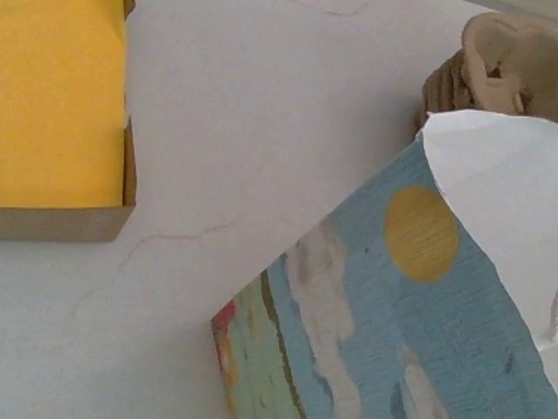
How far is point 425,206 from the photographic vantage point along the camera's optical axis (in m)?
0.18

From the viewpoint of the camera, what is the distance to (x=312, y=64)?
1.715 ft

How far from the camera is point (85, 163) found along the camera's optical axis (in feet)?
1.19

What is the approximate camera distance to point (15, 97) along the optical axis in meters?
0.36

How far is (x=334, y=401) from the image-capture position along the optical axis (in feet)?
0.82

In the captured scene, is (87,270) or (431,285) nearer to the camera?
(431,285)

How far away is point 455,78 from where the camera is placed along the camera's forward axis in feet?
1.58

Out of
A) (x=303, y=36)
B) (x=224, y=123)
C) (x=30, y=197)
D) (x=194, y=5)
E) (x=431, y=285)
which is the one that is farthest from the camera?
(x=303, y=36)

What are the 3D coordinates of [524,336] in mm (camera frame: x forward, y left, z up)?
(157, -69, -35)

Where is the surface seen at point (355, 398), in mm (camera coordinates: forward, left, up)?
(234, -31, -77)

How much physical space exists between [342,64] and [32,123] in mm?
284

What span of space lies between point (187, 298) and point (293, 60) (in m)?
0.24

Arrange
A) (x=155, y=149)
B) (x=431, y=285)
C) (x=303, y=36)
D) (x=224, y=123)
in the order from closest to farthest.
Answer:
1. (x=431, y=285)
2. (x=155, y=149)
3. (x=224, y=123)
4. (x=303, y=36)

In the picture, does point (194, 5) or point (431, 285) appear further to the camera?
point (194, 5)

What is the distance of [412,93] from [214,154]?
23.1cm

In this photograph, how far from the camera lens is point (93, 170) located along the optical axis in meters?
0.36

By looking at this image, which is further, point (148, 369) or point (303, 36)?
point (303, 36)

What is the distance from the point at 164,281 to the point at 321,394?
0.17 m

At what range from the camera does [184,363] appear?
0.38 metres

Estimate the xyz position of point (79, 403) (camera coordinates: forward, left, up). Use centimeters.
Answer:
(34.1, 11.3, -11.1)

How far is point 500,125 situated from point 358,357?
104mm

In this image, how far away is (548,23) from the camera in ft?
2.62

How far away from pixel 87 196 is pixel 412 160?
0.23 meters
